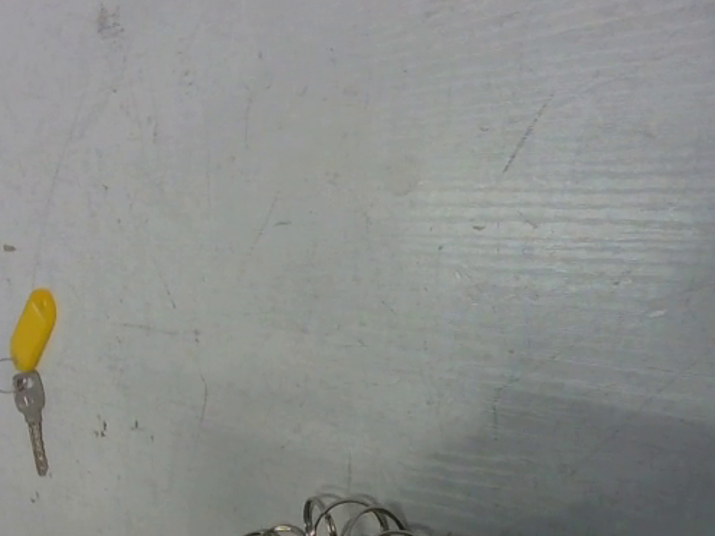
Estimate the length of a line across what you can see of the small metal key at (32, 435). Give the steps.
Physical size ≈ 4.8 cm
Edges: (27, 373), (36, 470)
Size in the image = sqrt((36 - 27)^2 + (470 - 373)^2) = 97 px
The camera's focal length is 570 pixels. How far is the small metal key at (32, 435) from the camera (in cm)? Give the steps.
Depth = focal length * physical size / size in the image = 570 * 4.8 / 97 = 28.2 cm
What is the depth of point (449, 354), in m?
0.150
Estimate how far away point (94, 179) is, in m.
0.227
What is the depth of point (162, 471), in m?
0.226
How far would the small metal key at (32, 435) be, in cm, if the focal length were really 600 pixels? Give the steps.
Depth = focal length * physical size / size in the image = 600 * 4.8 / 97 = 29.7 cm
